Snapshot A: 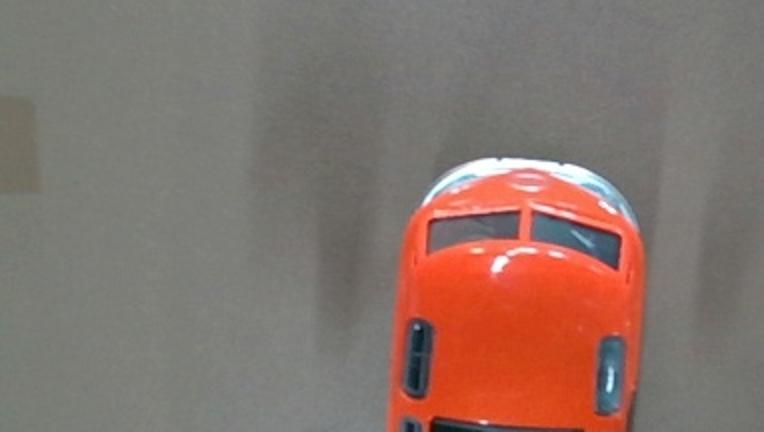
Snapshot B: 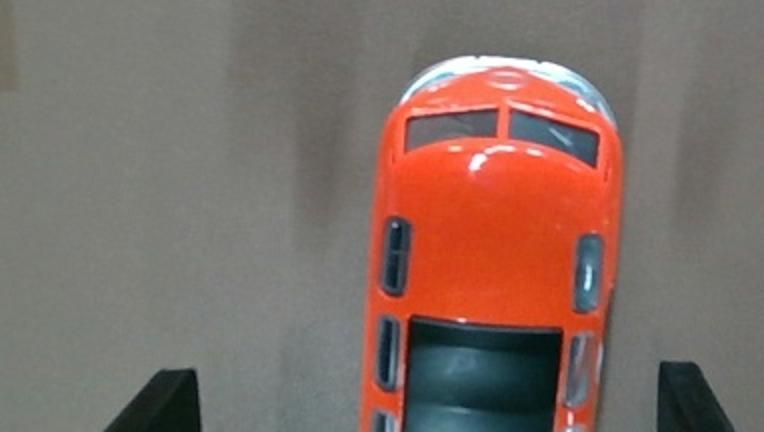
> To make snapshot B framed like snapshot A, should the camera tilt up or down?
up
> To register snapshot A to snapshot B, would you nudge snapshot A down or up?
up
